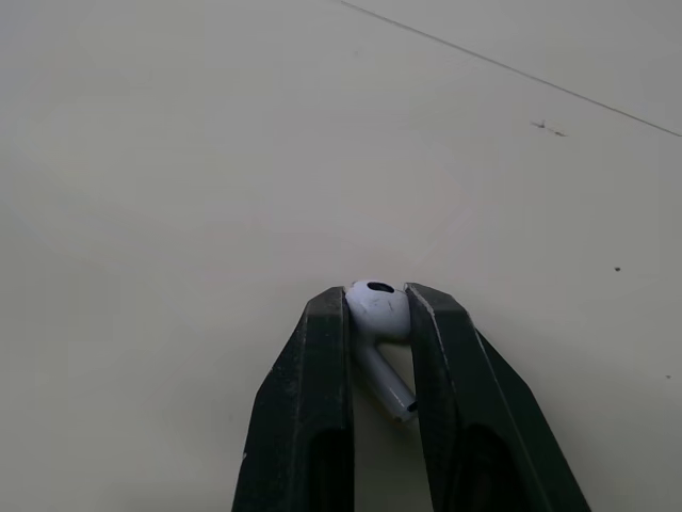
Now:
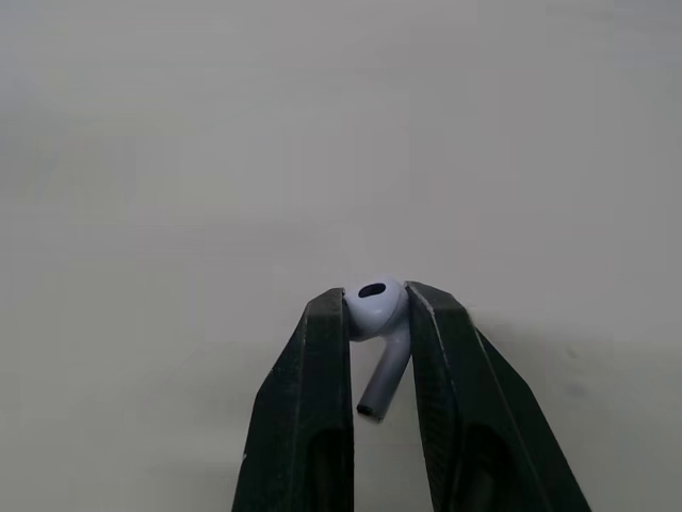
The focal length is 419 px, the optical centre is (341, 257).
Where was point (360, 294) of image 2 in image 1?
moved
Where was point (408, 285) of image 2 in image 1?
on the gripper
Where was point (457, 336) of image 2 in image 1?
on the gripper
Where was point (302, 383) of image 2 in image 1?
on the gripper
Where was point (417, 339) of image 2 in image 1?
on the gripper
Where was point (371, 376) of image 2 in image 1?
moved
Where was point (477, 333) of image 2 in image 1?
on the gripper
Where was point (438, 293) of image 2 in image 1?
on the gripper
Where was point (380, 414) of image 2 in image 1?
moved
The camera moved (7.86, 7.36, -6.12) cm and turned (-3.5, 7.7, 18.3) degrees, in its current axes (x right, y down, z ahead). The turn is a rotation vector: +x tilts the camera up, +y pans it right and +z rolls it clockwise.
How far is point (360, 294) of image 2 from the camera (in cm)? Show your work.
Same point in image 1: it moved, so can't triangulate
Estimated depth ~ 9.2 cm
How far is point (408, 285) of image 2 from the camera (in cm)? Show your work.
Same point in image 1: it moves with the camera, so can't triangulate
Estimated depth ~ 9.4 cm
